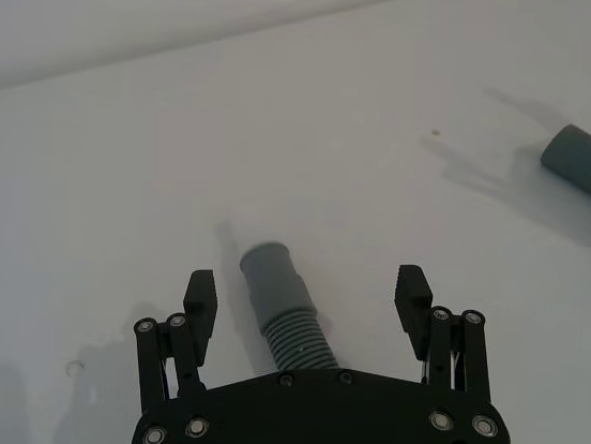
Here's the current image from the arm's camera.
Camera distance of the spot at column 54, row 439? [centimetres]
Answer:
~15.2 cm.
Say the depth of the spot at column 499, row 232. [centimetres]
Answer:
~22.3 cm.
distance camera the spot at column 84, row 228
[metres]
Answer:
~0.203 m.
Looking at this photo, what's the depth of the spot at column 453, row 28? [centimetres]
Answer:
~34.7 cm.
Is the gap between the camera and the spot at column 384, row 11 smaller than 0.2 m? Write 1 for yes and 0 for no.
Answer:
0
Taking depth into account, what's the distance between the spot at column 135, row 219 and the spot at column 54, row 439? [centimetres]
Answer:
~9.8 cm.
